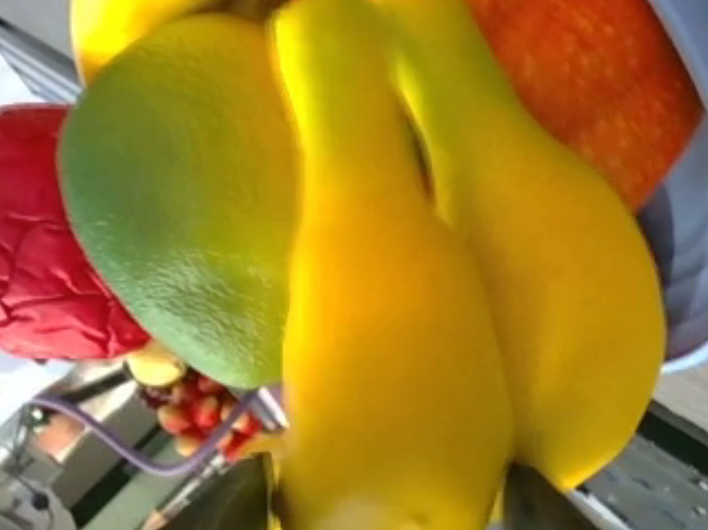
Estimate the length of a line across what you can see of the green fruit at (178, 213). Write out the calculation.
True span ≈ 6.0 cm
Endpoints: (178, 21), (178, 355)
Span in the image = 355 − 21 = 334 px
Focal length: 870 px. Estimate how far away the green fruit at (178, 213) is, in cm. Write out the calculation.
Distance = focal length × true span / span in the image = 870 × 6.0 / 334 = 15.6 cm
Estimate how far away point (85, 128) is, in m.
0.156
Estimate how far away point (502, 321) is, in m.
0.131
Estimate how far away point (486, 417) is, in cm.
12.6
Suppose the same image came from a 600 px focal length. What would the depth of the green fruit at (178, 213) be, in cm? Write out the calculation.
Distance = focal length × true span / span in the image = 600 × 6.0 / 334 = 10.8 cm
